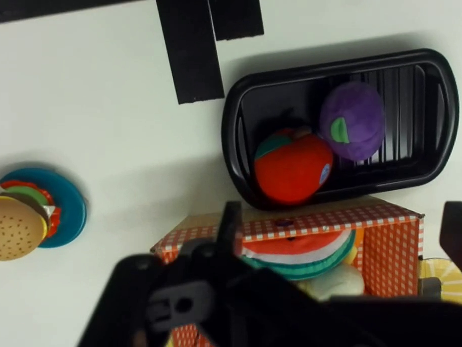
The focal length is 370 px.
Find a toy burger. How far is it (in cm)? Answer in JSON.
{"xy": [27, 216], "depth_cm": 37.6}
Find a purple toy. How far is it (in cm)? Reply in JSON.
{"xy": [353, 116], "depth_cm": 34.7}
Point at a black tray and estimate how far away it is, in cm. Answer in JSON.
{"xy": [274, 98], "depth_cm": 40.6}
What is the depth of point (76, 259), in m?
0.460
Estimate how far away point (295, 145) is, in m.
0.365
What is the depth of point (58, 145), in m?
0.408
